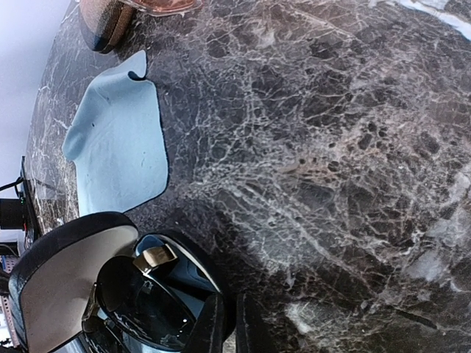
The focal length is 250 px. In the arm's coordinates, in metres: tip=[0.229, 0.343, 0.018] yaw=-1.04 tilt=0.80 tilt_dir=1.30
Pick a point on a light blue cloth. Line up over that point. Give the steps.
Light blue cloth: pixel (118, 147)
Spot straight below the gripper: (229, 304)
Gap right in the image ≈ -0.103 m
Gap up in the image ≈ 0.081 m
Image right, in the arm's axes = (cos(yaw), sin(yaw)) = (cos(-1.04), sin(-1.04)) = (0.506, -0.862)
Image up, in the arm's axes = (-sin(yaw), cos(yaw)) = (0.862, 0.506)
Move = gap right × image right + gap up × image up = -0.103 × (0.506, -0.862) + 0.081 × (0.862, 0.506) = (0.018, 0.130) m
Goal = tip + move = (0.229, 0.343) + (0.018, 0.130) = (0.247, 0.473) m
Distance to move = √(0.018² + 0.130²) = 0.131 m
Lined up to begin with (within 0.02 m)? 0.131 ≥ 0.02, so no
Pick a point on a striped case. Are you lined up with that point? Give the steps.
Striped case: pixel (111, 23)
Spot straight below the gripper: (229, 304)
Gap right in the image ≈ -0.098 m
Gap up in the image ≈ 0.176 m
Image right, in the arm's axes = (cos(yaw), sin(yaw)) = (cos(-1.04), sin(-1.04)) = (0.506, -0.862)
Image up, in the arm's axes = (-sin(yaw), cos(yaw)) = (0.862, 0.506)
Move = gap right × image right + gap up × image up = -0.098 × (0.506, -0.862) + 0.176 × (0.862, 0.506) = (0.102, 0.174) m
Goal = tip + move = (0.229, 0.343) + (0.102, 0.174) = (0.331, 0.517) m
Distance to move = √(0.102² + 0.174²) = 0.202 m
Lined up (within 0.02 m)? 0.202 ≥ 0.02, so no
